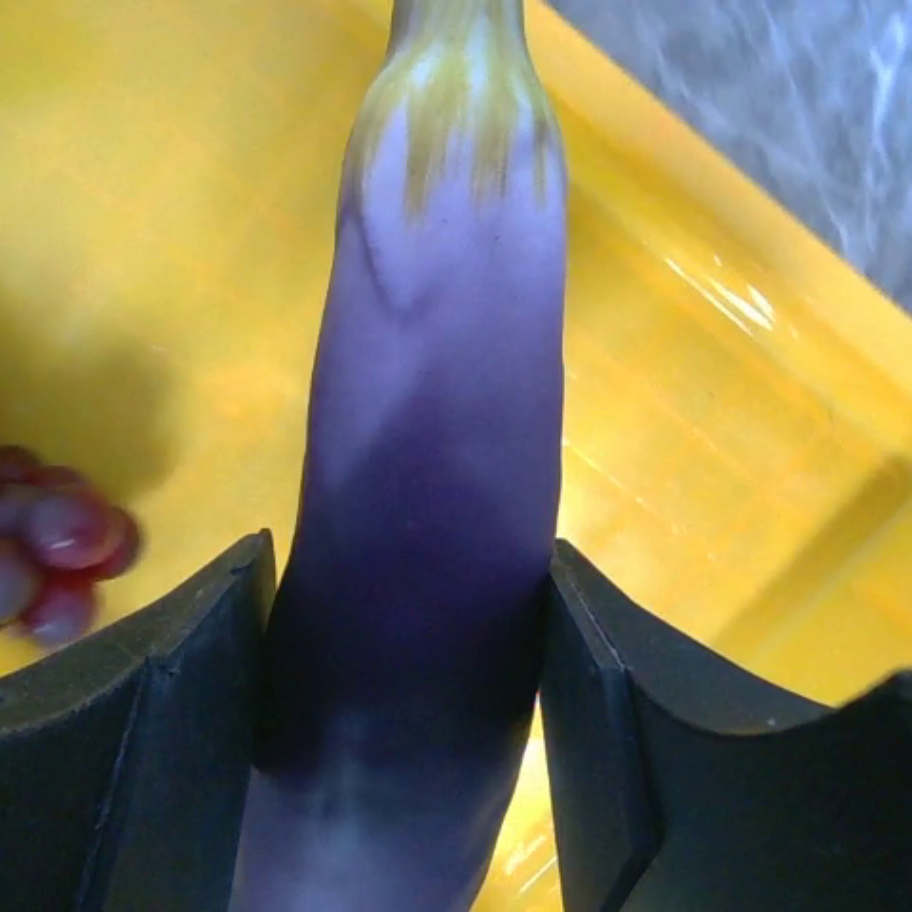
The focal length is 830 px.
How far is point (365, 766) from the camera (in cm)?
12.0
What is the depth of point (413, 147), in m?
0.10
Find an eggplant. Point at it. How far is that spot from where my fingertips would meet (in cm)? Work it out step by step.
Where the fingertips would meet: pixel (408, 556), depth ≈ 14.9 cm
Eggplant: pixel (405, 618), depth ≈ 11.6 cm
Ahead = object depth − fingertip depth = 11.6 − 14.9 = -3.3 cm
Right of the fingertips ≈ 0.1 cm
Down from the fingertips ≈ 0.5 cm
Total distance = √(ahead² + right² + down²) = √((-3.3)² + 0.1² + 0.5²) = 3.3 cm
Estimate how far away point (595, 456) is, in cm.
24.0
